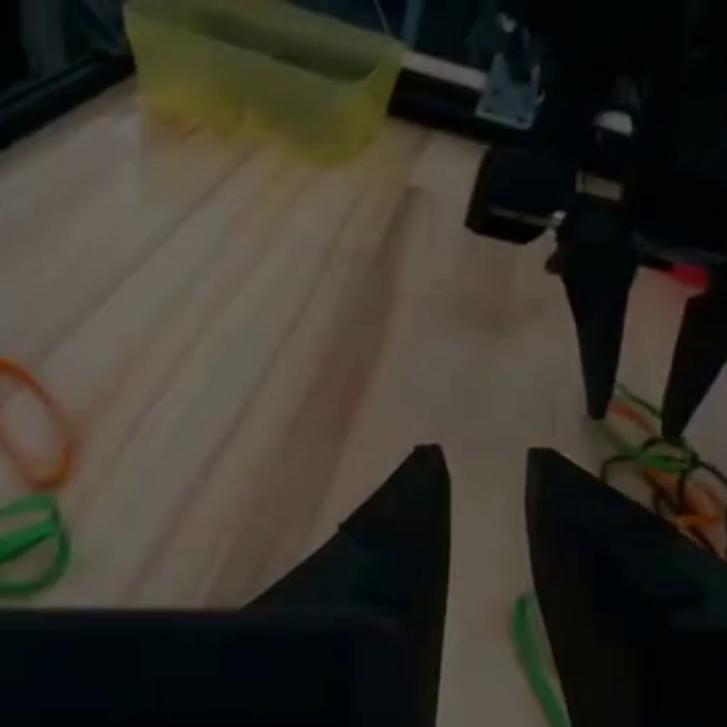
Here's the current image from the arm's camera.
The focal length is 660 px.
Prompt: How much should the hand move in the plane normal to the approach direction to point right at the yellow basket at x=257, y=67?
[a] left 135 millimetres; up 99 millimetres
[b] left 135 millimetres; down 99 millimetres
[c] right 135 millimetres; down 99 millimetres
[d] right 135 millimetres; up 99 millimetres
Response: [a] left 135 millimetres; up 99 millimetres

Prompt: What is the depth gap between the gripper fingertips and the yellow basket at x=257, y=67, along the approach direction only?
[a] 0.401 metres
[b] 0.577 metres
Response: [a] 0.401 metres

